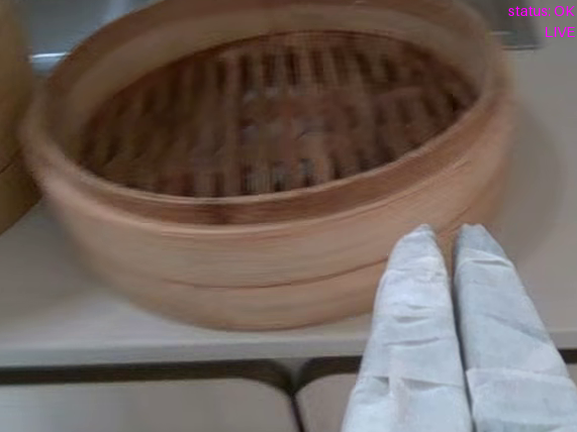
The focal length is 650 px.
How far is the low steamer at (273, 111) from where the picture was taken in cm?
46 cm
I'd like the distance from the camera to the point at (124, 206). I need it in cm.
33 cm
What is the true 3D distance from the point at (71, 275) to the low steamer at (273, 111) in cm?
17 cm
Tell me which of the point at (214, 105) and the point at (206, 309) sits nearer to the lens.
The point at (206, 309)
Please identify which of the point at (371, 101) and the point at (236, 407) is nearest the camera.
The point at (236, 407)
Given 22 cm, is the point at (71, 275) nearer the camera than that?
No
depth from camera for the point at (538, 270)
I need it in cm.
36 cm
